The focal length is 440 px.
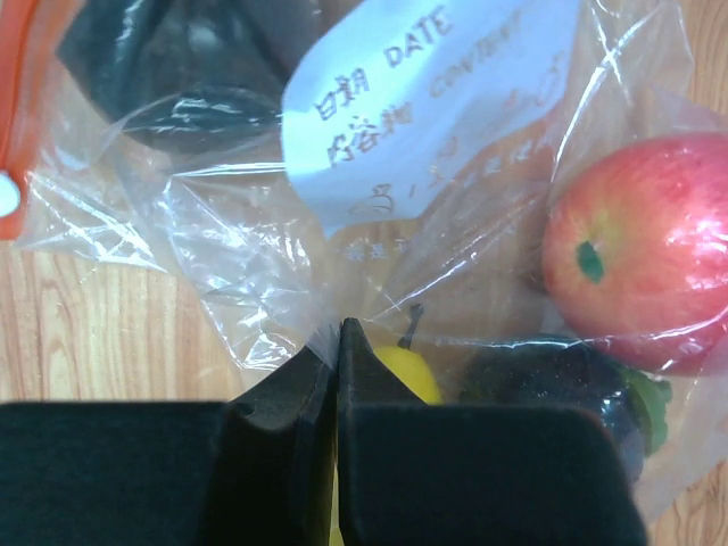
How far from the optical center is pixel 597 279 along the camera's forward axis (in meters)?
0.152

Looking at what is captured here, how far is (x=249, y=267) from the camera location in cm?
17.2

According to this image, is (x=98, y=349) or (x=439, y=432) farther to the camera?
(x=98, y=349)

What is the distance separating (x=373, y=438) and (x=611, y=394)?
6.60 inches

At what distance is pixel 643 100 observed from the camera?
0.178 metres

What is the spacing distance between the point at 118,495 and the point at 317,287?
5.78 inches

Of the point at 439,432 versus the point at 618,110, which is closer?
the point at 439,432

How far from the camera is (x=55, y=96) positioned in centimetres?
15.5

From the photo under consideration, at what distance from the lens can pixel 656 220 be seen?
0.137m

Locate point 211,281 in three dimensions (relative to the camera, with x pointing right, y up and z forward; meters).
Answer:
(-0.058, -0.004, 0.172)

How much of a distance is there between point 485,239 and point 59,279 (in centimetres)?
16.7

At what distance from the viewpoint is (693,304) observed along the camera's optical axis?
0.136m

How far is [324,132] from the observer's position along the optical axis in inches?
3.57

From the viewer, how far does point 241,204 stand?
0.550 feet

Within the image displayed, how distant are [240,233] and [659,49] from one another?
0.595 feet

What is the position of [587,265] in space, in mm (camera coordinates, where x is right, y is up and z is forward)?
(79, 2, 154)

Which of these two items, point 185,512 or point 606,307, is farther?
point 606,307

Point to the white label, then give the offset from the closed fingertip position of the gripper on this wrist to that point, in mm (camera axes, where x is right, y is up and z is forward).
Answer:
[421, 91], offset (19, 57, -58)
